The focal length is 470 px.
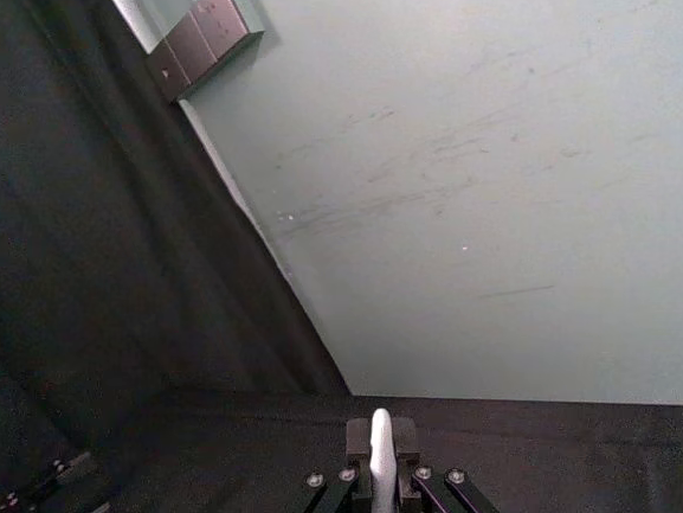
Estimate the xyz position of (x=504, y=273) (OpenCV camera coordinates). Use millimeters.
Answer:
(255, 26, 722)

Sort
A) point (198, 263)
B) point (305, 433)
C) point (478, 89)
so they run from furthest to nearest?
point (198, 263), point (478, 89), point (305, 433)

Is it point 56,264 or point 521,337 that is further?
point 56,264

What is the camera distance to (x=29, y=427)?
78.9 centimetres

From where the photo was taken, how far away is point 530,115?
1.943ft

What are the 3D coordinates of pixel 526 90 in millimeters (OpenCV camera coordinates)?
(233, -209, 581)

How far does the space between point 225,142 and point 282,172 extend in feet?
0.460

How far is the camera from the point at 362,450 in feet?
0.470

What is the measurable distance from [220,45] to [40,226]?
442 millimetres

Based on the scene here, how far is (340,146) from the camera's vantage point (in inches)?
30.46

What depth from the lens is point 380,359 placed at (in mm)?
976

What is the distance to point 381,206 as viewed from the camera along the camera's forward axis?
0.788 meters

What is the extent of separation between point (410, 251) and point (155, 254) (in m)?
0.495

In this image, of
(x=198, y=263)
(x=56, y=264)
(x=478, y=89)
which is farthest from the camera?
(x=198, y=263)

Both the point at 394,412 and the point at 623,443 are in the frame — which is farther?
the point at 394,412

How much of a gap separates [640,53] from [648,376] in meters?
0.452

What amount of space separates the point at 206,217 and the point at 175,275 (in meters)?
0.131

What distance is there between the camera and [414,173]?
2.374 feet

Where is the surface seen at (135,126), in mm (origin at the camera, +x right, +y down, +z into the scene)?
(-388, -246, 881)

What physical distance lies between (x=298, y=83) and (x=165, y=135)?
0.307 metres

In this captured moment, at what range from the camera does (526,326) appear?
0.748 meters

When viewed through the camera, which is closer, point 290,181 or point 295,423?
point 295,423

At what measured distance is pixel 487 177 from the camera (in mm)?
664
